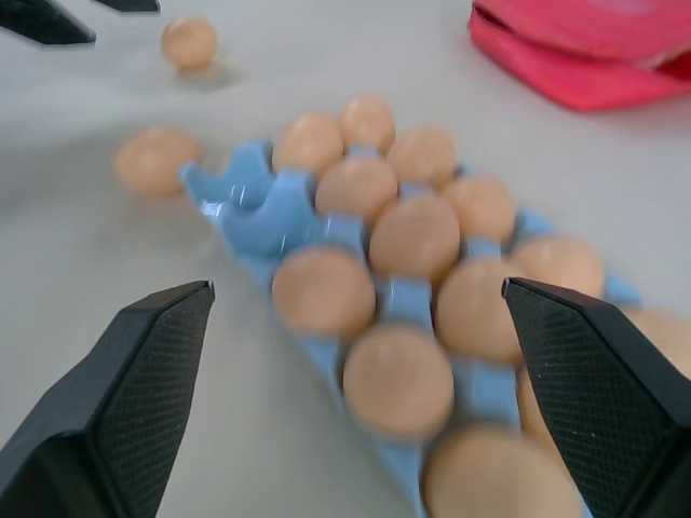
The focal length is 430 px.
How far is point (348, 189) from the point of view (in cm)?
20.8

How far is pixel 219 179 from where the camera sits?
0.237m

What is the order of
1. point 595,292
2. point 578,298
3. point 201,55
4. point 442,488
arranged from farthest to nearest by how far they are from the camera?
1. point 201,55
2. point 595,292
3. point 442,488
4. point 578,298

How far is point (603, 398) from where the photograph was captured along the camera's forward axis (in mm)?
66

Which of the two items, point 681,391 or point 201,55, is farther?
point 201,55

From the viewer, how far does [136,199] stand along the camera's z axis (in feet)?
0.816

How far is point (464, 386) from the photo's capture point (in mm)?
148

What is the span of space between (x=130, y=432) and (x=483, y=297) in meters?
0.131

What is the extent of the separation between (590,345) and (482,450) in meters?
0.074

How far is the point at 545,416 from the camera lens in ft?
0.275

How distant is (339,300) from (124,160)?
0.496 ft

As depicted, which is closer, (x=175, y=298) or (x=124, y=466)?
(x=124, y=466)

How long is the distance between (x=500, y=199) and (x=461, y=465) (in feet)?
0.409

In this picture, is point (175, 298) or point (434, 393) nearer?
point (175, 298)

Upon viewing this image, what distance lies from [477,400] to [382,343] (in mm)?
38

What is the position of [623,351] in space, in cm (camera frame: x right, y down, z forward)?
(4.4, 1.4, 6.5)

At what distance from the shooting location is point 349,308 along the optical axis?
0.163m

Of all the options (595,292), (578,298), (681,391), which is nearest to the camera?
(681,391)

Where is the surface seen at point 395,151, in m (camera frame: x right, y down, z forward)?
(0.031, -0.059, 0.236)

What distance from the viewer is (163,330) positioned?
7.4cm

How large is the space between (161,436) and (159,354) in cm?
1.4

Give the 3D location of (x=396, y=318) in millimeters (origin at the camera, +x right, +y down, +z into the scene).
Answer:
(22, 23, 164)

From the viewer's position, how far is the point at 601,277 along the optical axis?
181mm
